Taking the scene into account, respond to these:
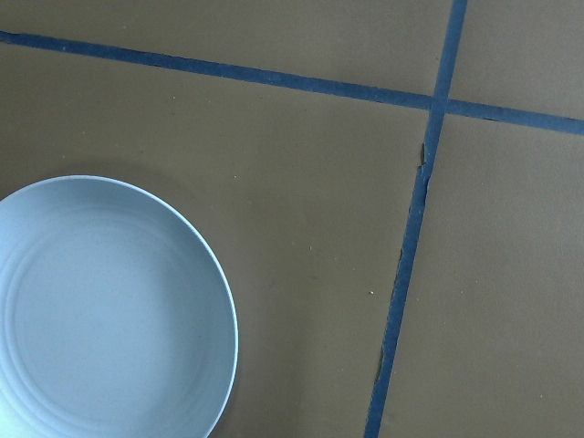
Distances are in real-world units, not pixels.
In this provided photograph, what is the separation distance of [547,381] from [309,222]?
20.2cm

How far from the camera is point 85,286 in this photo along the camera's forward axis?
12.74 inches

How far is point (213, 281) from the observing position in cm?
30.1

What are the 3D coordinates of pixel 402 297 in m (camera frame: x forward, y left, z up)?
(0.305, -0.079, -0.057)

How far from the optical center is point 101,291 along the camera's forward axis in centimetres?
32.3

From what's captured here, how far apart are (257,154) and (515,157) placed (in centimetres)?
18.3

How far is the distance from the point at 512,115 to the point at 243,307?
0.237m

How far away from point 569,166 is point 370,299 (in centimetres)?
16.6

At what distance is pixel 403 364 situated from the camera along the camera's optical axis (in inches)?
12.07

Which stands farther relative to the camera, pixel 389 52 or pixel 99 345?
pixel 99 345

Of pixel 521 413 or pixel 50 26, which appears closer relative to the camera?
pixel 521 413

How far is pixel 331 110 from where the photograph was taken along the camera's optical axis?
307 mm

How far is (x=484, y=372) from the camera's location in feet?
0.987

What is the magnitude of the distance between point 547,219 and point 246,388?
25.0 centimetres

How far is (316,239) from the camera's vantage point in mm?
311

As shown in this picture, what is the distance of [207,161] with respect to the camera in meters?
0.318

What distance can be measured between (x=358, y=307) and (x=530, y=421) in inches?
5.71

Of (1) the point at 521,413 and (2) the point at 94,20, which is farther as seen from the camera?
(2) the point at 94,20

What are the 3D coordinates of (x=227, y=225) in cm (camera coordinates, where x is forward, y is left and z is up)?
(31.7, 4.9, -0.6)

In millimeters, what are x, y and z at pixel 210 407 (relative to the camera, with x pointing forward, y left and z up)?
(303, 59, -136)

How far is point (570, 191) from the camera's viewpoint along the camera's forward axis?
0.292 meters
